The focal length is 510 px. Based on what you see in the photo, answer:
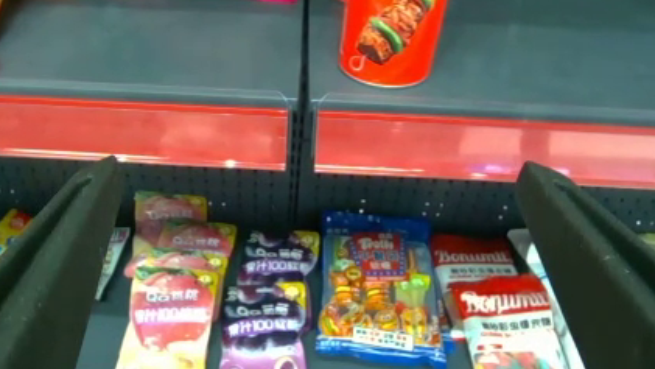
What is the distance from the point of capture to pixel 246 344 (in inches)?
24.46

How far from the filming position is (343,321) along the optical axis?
2.106ft

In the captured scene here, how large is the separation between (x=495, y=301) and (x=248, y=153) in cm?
47.8

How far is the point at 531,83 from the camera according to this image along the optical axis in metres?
0.371

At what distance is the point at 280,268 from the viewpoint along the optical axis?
2.333 ft

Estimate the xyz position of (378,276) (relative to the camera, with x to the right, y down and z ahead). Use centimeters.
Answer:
(7.0, 12.5, 69.7)

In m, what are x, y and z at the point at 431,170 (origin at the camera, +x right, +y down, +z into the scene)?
(0.067, -0.009, 0.337)

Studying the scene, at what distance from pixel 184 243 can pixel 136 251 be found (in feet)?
0.229

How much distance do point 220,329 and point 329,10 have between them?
0.414 meters

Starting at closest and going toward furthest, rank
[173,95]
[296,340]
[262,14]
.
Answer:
1. [173,95]
2. [262,14]
3. [296,340]

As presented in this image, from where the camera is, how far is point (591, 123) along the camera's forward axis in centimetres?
33.6

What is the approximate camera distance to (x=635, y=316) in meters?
0.091

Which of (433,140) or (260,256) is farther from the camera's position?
(260,256)

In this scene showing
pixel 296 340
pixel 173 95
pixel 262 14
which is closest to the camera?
pixel 173 95

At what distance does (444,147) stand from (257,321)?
16.03 inches

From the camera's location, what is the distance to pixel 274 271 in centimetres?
70.6

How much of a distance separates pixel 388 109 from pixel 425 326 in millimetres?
409

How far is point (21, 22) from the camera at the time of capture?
0.395 m

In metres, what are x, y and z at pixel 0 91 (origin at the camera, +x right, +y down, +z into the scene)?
(-0.214, -0.061, 0.319)

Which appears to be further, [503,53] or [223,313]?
[223,313]

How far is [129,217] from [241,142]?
0.505 metres

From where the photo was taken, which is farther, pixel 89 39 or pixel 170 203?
pixel 170 203

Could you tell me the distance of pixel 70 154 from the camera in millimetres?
327
